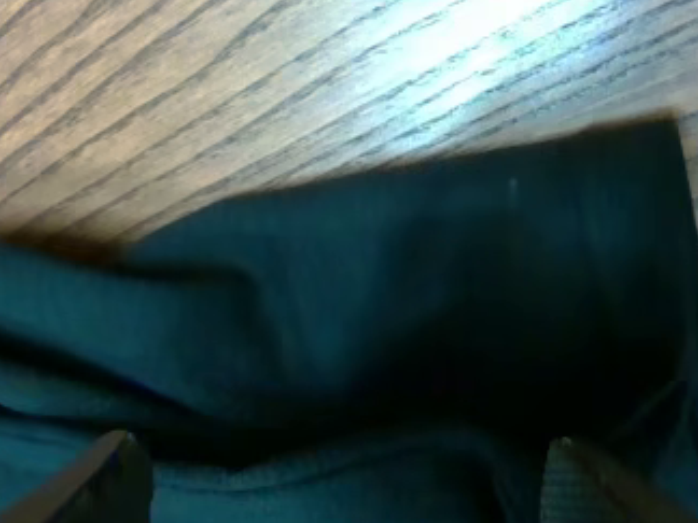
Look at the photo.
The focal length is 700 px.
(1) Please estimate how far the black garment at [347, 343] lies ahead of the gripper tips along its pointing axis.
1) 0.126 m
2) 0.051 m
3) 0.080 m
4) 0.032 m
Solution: 3
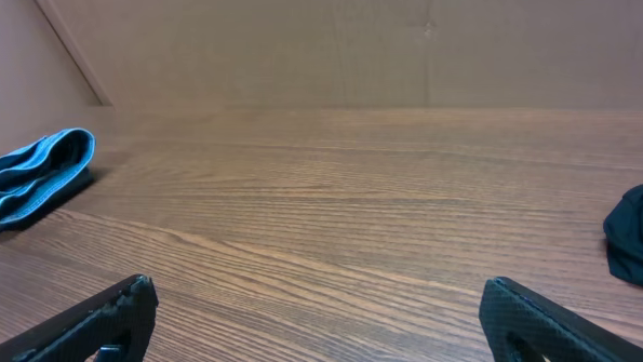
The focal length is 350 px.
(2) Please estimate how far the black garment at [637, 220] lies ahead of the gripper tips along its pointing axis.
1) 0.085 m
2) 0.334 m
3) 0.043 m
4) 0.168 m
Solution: 4
